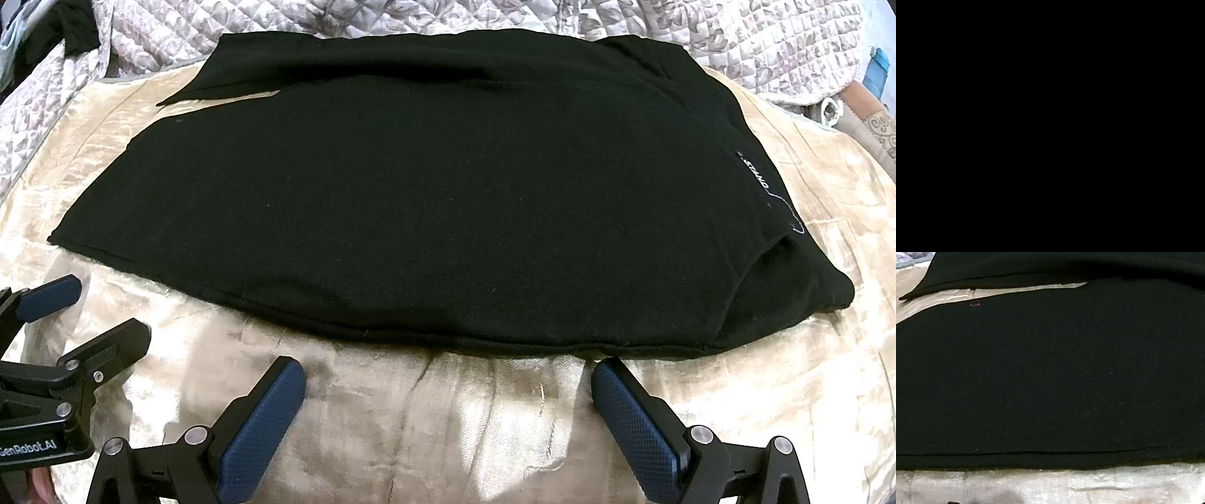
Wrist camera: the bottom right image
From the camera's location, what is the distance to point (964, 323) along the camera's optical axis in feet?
0.657

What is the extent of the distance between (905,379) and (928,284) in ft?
0.548

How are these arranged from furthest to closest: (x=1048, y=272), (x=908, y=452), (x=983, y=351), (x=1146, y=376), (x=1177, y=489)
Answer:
(x=1048, y=272)
(x=983, y=351)
(x=1146, y=376)
(x=908, y=452)
(x=1177, y=489)

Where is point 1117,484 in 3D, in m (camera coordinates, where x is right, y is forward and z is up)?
(0.028, 0.105, -0.044)

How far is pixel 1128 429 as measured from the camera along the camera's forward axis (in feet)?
0.390

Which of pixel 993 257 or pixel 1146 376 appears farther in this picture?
pixel 993 257

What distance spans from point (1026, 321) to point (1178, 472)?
0.139 meters

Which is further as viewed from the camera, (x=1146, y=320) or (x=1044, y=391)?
(x=1146, y=320)

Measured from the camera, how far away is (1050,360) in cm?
15.7

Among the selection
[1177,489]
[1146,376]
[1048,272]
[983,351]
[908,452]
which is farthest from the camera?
[1048,272]

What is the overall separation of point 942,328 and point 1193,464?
195 mm

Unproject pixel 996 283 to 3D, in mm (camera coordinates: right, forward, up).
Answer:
(-54, 254, 94)

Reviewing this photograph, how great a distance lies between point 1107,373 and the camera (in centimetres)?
14.7

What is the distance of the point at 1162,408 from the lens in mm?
126

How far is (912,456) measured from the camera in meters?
0.120

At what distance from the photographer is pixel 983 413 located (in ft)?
0.441

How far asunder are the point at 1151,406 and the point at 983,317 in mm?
141

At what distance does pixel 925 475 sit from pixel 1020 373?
2.92 inches

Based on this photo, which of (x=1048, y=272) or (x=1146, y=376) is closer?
(x=1146, y=376)

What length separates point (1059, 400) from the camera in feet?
0.444

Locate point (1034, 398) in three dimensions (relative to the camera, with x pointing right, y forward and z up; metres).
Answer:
(-0.008, 0.137, -0.011)

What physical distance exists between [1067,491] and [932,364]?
0.120 metres

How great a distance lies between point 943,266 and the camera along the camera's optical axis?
313 mm
